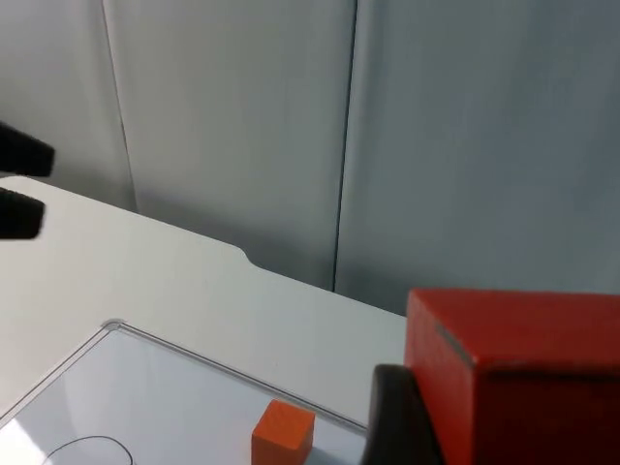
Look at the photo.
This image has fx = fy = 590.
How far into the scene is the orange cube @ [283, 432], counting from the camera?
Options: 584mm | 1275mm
584mm
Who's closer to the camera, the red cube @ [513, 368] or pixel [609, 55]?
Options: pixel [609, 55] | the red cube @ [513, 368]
the red cube @ [513, 368]
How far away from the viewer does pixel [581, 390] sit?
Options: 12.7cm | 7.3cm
7.3cm
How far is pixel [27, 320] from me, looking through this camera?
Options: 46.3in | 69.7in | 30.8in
30.8in
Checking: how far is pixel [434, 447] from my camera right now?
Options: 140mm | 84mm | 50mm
84mm
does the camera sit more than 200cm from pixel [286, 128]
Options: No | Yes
No
